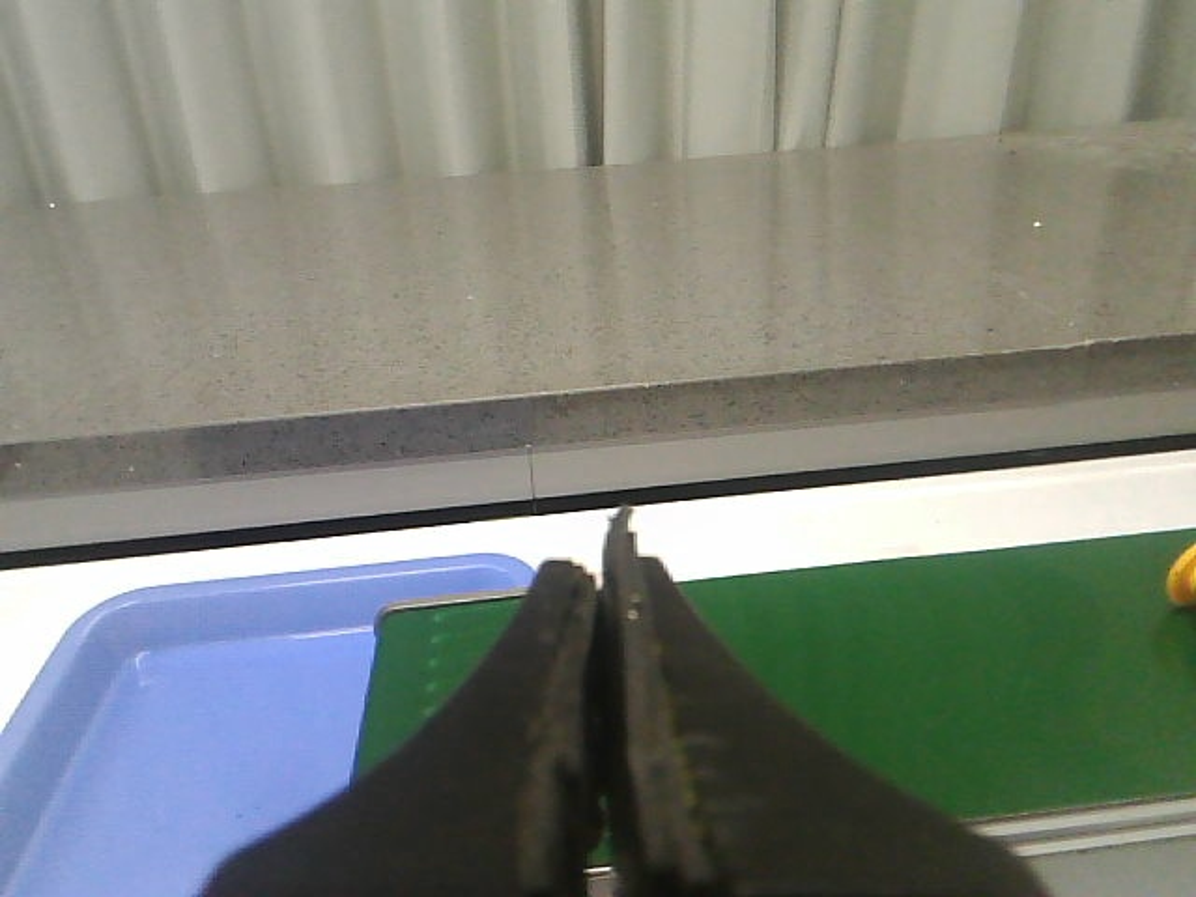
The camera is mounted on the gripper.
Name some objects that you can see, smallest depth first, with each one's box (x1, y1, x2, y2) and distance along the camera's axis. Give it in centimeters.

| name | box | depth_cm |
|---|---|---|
| green mat | [357, 531, 1196, 819] | 38.5 |
| blue plastic tray | [0, 555, 533, 897] | 47.6 |

